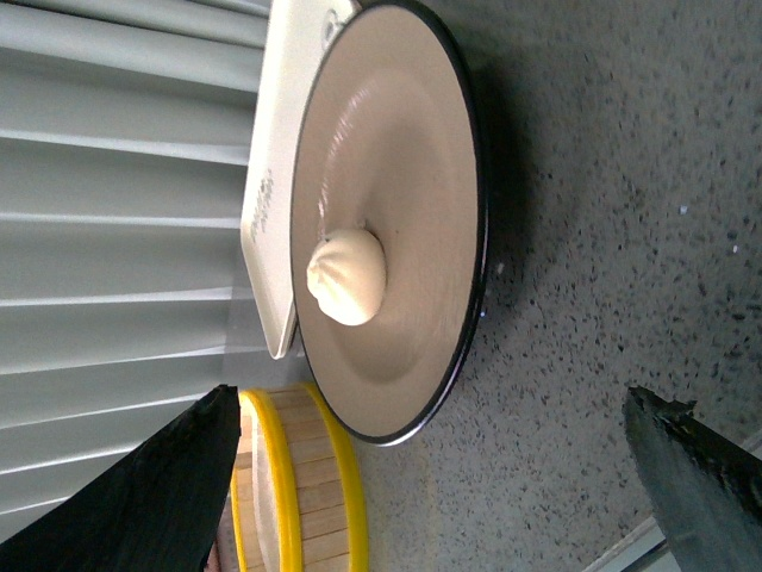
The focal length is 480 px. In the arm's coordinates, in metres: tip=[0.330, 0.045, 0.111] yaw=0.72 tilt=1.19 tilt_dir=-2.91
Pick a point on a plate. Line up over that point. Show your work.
Plate: pixel (389, 160)
Spot straight below the gripper: (700, 362)
Error right in the image ~ -0.161 m
Error up in the image ~ 0.084 m
Image right, in the arm's axes = (cos(yaw), sin(yaw)) = (cos(0.72), sin(0.72)) = (0.752, 0.659)
Image up, in the arm's axes = (-sin(yaw), cos(yaw)) = (-0.659, 0.752)
Move = error right * image right + error up * image up = -0.161 * (0.752, 0.659) + 0.084 * (-0.659, 0.752) = (-0.176, -0.043) m
New position = tip + move = (0.330, 0.045) + (-0.176, -0.043) = (0.154, 0.002) m
Length of the move = sqrt((-0.176)**2 + (-0.043)**2) = 0.181 m
Lined up to begin with (within 0.02 m)? 0.181 >= 0.02, so no
